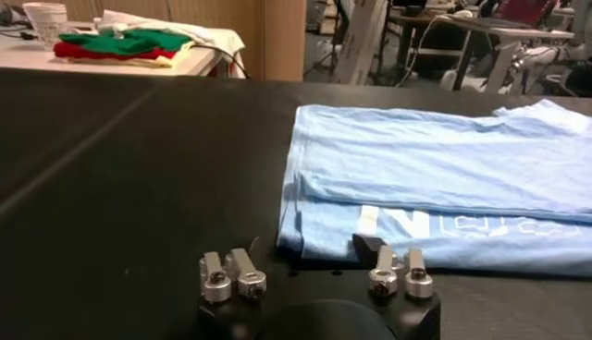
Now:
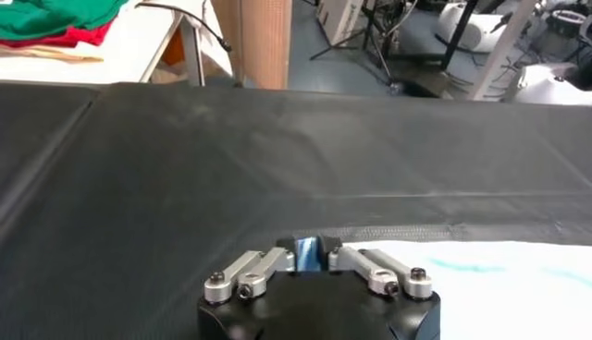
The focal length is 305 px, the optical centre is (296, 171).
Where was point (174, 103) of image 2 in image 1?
[213, 83]
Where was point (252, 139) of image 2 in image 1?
[259, 98]
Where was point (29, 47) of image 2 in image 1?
[130, 60]
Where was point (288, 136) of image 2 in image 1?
[281, 97]
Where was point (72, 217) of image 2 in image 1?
[157, 117]
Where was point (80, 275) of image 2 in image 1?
[162, 133]
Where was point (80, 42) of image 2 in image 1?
[159, 56]
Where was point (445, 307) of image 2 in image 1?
[356, 151]
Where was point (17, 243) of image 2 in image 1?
[131, 123]
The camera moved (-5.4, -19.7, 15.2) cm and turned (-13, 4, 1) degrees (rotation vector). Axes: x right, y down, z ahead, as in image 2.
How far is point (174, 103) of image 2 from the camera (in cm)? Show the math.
In image 1: (213, 83)
Lens distortion: small
Corrected for the turn = (213, 83) rotated by (13, -4, -1) degrees = (177, 0)
Shift in y = 0 − 103 = -103 px
Pixels from centre = 0 − 171 = -171 px
Depth = (focal length × move down − pixels from centre × move ahead) ÷ shift = (305 × (-19.7) − (-171) × 15.2) ÷ (-103) = (-6008.5 − (-2599.2)) ÷ (-103) = -3409.3 ÷ (-103) = 33.1 cm
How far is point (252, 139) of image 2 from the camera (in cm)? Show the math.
In image 1: (259, 98)
Lens distortion: small
Corrected for the turn = (259, 98) rotated by (13, -4, -1) degrees = (231, 19)
Shift in y = 19 − 139 = -120 px
Pixels from centre = 19 − 171 = -152 px
Depth = (focal length × move down − pixels from centre × move ahead) ÷ shift = (305 × (-19.7) − (-152) × 15.2) ÷ (-120) = (-6008.5 − (-2310.4)) ÷ (-120) = -3698.1 ÷ (-120) = 30.8 cm
